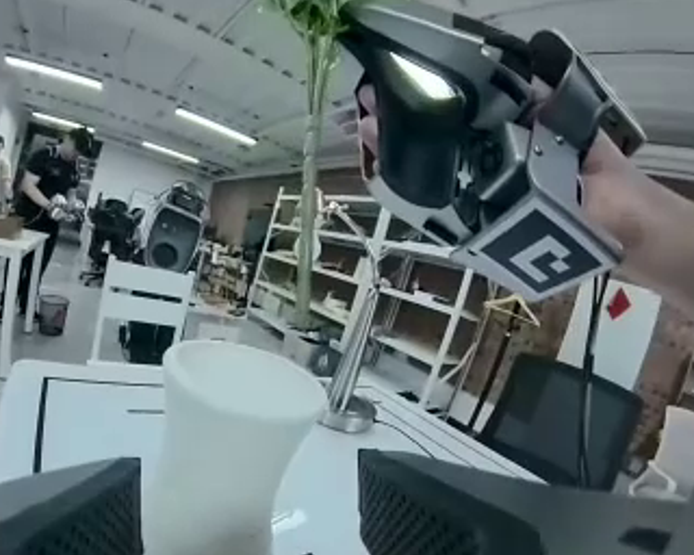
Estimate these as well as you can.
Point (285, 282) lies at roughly 185.4 inches from the camera.
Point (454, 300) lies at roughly 125.9 inches from the camera.
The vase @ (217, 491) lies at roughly 3.5 inches from the camera.
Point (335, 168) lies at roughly 188.2 inches from the camera.
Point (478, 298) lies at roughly 119.7 inches from the camera.
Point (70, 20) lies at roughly 81.9 inches from the camera.
